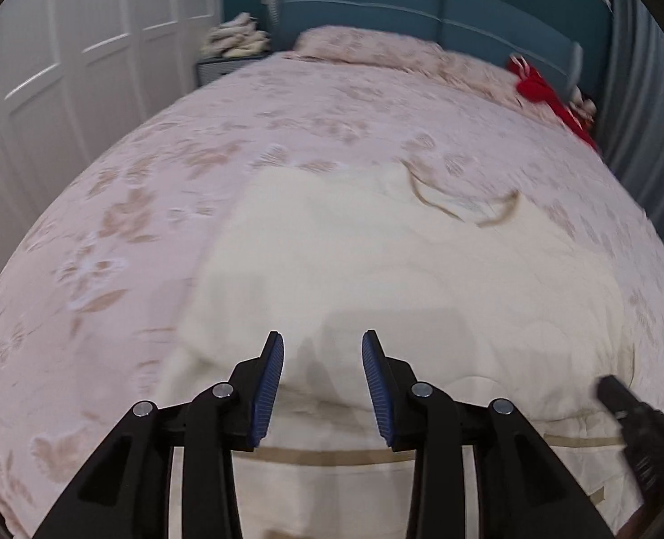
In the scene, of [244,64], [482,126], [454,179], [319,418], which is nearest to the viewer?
[319,418]

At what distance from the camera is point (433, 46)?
954 millimetres

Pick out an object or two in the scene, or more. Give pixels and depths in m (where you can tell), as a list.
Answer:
- bed [150,225]: 0.281 m
- large cream quilted jacket [389,280]

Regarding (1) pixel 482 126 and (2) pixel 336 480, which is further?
(1) pixel 482 126

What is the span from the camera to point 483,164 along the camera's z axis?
0.44 m

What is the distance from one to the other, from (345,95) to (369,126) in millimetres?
220

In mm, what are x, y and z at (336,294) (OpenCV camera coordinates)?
(3, 18, 193)

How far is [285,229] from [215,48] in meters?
1.72

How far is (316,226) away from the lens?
231 millimetres

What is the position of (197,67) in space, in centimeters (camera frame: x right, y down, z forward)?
(-81.3, -124.3, 121.4)

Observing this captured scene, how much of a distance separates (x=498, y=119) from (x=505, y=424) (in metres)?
0.97

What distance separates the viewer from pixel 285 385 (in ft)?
0.54

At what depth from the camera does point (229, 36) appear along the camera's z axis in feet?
3.62

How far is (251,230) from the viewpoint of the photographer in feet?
0.75

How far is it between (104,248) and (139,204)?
8.1 centimetres

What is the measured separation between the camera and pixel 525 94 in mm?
873

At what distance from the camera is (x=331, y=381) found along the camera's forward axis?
0.534 ft

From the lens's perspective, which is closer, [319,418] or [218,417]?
[218,417]
